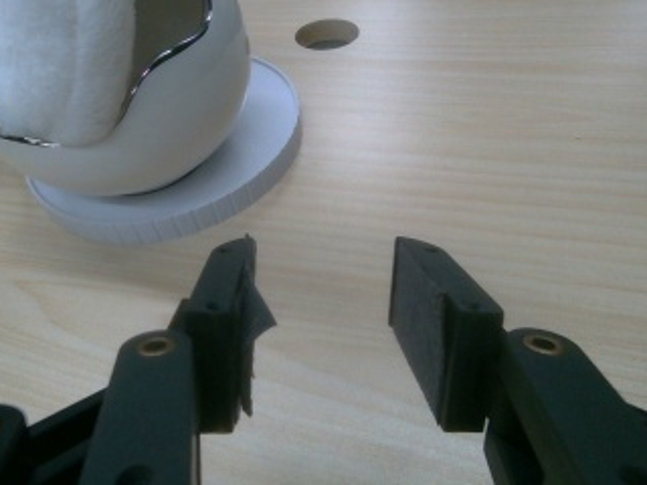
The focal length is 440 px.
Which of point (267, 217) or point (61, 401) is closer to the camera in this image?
point (61, 401)

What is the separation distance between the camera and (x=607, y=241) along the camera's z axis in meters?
0.20

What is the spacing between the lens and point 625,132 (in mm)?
250

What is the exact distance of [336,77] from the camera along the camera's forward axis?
0.995ft

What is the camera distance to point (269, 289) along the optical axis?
19.7cm

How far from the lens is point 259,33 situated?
352 mm

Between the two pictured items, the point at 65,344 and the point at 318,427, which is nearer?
the point at 318,427

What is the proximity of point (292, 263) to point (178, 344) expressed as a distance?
13.8 centimetres

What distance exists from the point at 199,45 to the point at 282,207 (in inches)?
3.51

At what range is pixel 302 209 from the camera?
0.23m

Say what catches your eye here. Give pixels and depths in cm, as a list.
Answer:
- shell (160, 112): 16.8 cm

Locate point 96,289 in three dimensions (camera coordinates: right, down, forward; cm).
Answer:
(-11.0, 2.3, 20.2)

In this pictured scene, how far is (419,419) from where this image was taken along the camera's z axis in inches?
6.25

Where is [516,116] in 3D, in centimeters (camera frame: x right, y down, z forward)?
(11.1, -7.3, 26.5)

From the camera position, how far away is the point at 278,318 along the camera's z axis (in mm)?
188

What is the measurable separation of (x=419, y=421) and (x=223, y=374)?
0.11 m

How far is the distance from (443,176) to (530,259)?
0.06 m

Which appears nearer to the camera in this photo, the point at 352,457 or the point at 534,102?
the point at 352,457
